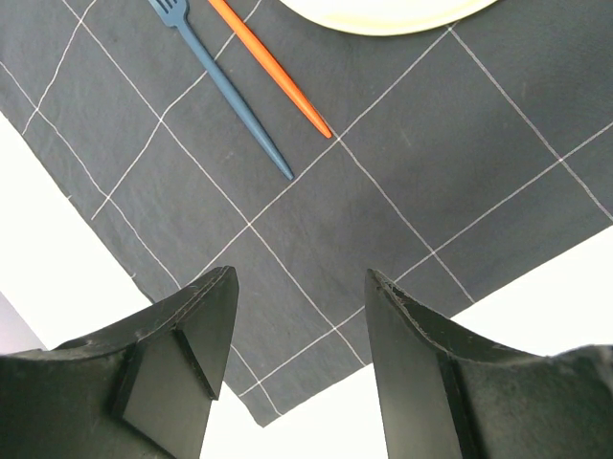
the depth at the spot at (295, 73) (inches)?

9.3

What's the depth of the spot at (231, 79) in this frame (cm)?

25.1

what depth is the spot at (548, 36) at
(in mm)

192

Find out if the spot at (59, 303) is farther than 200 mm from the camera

yes

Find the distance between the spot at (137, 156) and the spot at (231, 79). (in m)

0.098

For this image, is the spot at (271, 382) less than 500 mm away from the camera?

yes

